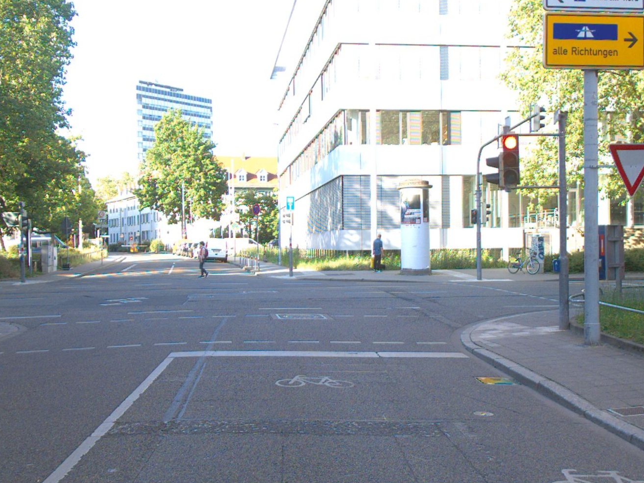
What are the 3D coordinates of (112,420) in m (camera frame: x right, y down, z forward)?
(-1.90, 1.55, 7.17)

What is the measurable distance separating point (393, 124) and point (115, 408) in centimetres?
4625

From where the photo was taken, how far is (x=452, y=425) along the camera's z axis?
6.96 m

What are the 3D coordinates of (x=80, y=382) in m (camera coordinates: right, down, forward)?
(-2.84, 1.58, 9.31)

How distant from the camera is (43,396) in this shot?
844 centimetres

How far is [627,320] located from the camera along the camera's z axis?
11929 mm

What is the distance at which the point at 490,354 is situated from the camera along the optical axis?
11.2 meters

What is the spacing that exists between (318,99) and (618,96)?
2654 centimetres

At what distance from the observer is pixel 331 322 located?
610 inches

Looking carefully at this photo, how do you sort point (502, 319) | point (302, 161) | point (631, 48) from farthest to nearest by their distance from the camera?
point (302, 161), point (502, 319), point (631, 48)

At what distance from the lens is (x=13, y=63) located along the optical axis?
3255 cm

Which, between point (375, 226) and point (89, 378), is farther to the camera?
point (375, 226)

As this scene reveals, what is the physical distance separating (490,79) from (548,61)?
127 feet

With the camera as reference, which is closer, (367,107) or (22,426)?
(22,426)

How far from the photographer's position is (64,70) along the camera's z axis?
116 ft

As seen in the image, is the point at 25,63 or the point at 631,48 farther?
the point at 25,63

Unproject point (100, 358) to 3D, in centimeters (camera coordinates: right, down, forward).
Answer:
(-312, 158, 1114)

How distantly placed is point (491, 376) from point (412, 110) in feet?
128

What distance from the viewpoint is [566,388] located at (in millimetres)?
8489

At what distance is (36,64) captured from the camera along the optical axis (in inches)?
1296

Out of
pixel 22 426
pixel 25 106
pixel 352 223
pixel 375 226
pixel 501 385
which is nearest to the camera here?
pixel 22 426

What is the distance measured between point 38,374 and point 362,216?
3783cm

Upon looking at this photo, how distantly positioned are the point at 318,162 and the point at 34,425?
173 ft
